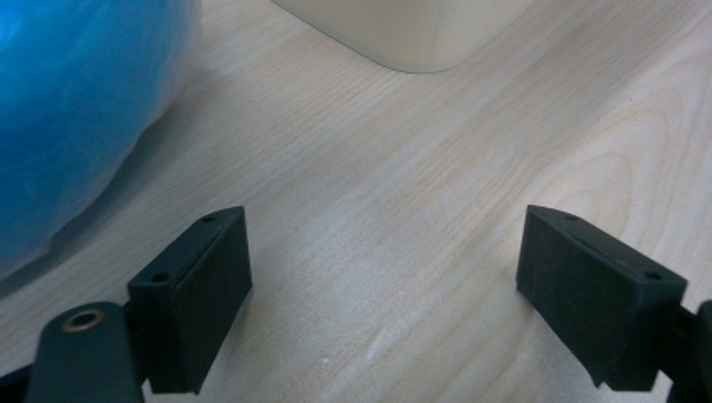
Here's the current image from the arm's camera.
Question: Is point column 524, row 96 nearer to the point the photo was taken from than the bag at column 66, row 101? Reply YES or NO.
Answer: NO.

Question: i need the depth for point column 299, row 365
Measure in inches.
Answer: 3.6 in.

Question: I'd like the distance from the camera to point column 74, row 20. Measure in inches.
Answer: 2.6 in.

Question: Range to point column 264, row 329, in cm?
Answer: 9.6 cm.

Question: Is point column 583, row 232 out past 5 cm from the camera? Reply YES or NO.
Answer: YES.

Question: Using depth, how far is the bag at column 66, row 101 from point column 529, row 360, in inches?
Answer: 4.7 in.

